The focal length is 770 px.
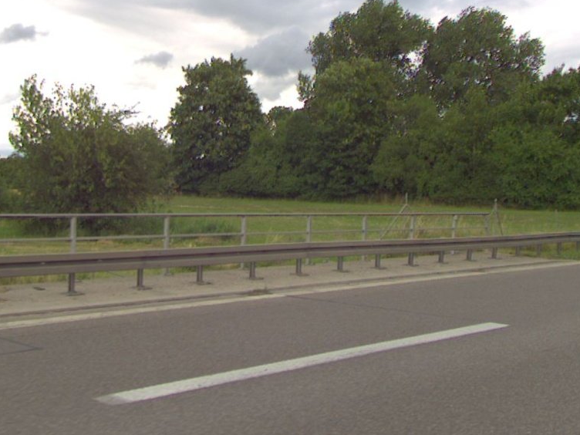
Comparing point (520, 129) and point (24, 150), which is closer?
point (24, 150)

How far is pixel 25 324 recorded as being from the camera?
8.93 meters

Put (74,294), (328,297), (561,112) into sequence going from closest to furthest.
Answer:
1. (74,294)
2. (328,297)
3. (561,112)

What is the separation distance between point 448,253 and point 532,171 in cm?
5971

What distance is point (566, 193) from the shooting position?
73.8m

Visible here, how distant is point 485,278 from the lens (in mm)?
16008

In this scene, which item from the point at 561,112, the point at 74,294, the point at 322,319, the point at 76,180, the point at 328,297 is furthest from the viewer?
the point at 561,112

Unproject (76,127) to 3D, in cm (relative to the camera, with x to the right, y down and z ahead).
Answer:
(-1094, -443, 3800)

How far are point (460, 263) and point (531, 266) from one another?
1.79m

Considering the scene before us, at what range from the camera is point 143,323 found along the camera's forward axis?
9.26 meters

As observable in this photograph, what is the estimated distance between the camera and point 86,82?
38114mm

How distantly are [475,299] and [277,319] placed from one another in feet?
13.8

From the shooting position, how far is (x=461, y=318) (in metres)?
10.6

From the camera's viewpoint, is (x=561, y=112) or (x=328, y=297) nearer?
(x=328, y=297)

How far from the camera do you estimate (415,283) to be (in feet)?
48.5

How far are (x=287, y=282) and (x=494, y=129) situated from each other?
7055cm

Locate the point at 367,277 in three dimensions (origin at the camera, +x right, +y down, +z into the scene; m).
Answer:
(1.45, 1.13, 15.46)

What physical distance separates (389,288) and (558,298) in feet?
8.65

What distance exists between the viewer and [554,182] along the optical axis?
75259 mm

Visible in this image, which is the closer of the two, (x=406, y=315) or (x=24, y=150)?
(x=406, y=315)

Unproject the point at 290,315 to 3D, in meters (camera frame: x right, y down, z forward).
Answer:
(-0.03, 1.25, 10.30)

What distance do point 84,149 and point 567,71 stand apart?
5739 centimetres

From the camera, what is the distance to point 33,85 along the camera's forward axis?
38.5 meters
